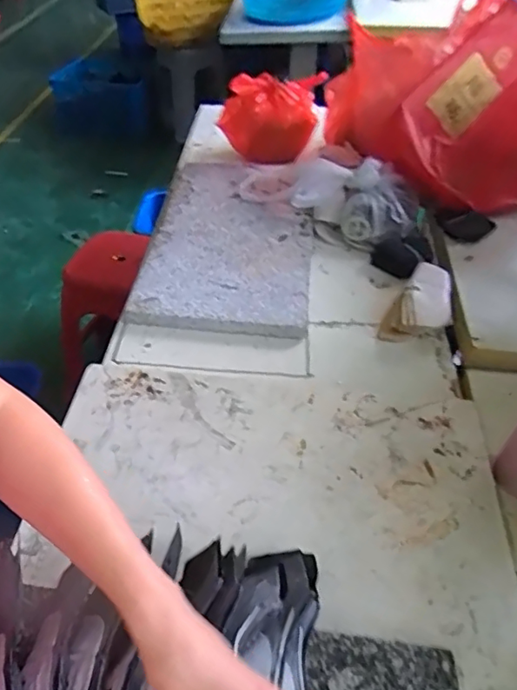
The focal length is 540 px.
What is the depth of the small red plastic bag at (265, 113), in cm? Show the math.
Endpoints: (218, 119), (317, 118)
Actual span ≈ 23.6 cm
Span in pixels = √((317 - 218)² + (119 - 118)²) = 99 px
Distance from the camera = focal length × actual span / span in pixels = 540 × 23.6 / 99 = 128.7 cm
